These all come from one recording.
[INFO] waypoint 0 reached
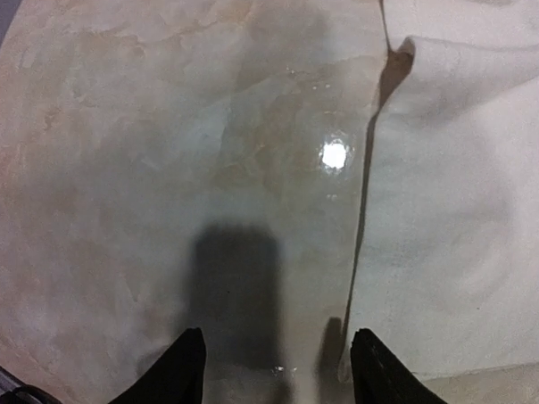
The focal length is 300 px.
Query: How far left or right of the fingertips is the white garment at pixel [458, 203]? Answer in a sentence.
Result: The sideways correction needed to align the end effector with the white garment at pixel [458, 203] is 0.079 m right.
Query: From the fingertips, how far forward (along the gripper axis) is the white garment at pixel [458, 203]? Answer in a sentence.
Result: The white garment at pixel [458, 203] lies ahead of the gripper tips, along the gripper axis, by 0.042 m.
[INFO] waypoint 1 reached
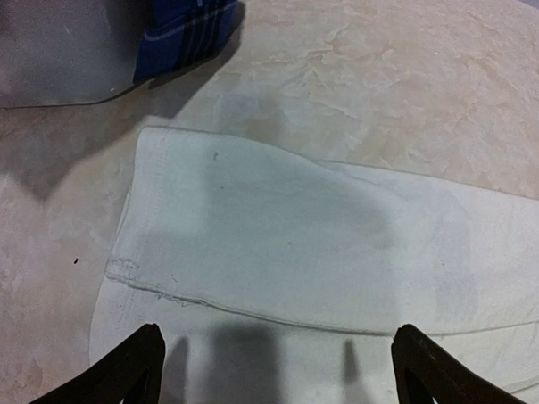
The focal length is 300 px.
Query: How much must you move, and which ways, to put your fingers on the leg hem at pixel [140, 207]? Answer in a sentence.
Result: I can touch the leg hem at pixel [140, 207] with my fingertips by moving 0.085 m left, 0.003 m up and 0.092 m forward.
